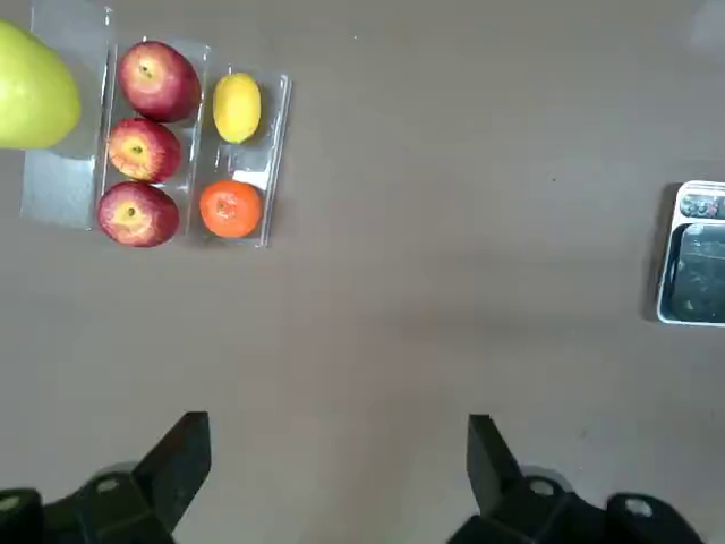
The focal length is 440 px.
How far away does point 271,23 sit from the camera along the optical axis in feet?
1.917

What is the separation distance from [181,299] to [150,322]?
0.194 ft

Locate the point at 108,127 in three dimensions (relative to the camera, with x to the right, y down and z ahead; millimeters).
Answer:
(-283, -166, 481)

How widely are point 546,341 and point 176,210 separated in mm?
543

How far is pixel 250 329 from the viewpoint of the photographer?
2.114 ft

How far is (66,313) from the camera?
63.8cm

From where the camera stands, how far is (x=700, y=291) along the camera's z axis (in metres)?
0.625

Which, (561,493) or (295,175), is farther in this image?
(295,175)

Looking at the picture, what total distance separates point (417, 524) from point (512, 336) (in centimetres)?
33.6

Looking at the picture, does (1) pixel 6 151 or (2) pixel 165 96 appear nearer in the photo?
(2) pixel 165 96

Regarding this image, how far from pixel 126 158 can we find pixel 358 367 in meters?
0.406

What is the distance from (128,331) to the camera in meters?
0.643

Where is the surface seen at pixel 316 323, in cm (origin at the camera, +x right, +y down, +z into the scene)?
(-7.0, 6.6, 64.4)

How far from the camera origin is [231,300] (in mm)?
638

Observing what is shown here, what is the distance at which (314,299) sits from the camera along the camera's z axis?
0.639 m

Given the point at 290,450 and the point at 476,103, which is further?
the point at 290,450

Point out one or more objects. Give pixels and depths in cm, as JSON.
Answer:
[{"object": "fruit tray", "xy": [69, 210], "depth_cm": 49.3}]

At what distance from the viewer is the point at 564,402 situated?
2.186ft
